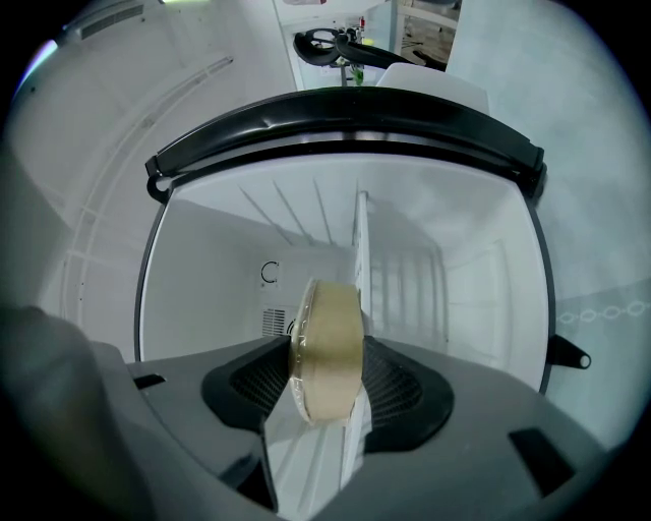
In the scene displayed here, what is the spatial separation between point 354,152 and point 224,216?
6.88 inches

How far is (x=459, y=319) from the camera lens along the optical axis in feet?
0.603

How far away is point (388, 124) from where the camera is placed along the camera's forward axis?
8.8 centimetres

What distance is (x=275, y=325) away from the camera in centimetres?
26.1

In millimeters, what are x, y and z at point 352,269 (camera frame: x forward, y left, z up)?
(266, -45, -15)

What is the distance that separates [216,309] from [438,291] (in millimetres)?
366

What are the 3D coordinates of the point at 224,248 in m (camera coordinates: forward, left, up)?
(0.214, 0.160, 0.018)

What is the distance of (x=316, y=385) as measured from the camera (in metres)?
0.080

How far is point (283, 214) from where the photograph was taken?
0.591ft

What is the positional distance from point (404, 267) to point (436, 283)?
0.224 ft

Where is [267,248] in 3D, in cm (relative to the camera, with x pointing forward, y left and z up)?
(28.4, 11.5, 2.2)

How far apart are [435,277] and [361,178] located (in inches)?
9.00

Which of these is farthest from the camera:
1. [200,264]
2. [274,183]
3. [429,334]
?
[429,334]

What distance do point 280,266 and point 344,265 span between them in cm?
12.2

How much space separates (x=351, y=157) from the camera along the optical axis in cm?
10.6

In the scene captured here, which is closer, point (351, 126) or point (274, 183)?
point (351, 126)

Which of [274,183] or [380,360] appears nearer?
[380,360]

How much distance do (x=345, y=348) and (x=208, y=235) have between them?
22.1 centimetres

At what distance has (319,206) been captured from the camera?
164 mm

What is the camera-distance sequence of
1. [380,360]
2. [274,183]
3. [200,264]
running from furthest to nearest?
[200,264] → [274,183] → [380,360]

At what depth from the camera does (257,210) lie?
0.559 feet

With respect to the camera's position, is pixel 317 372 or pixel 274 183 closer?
pixel 317 372

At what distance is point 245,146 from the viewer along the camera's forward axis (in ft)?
0.343
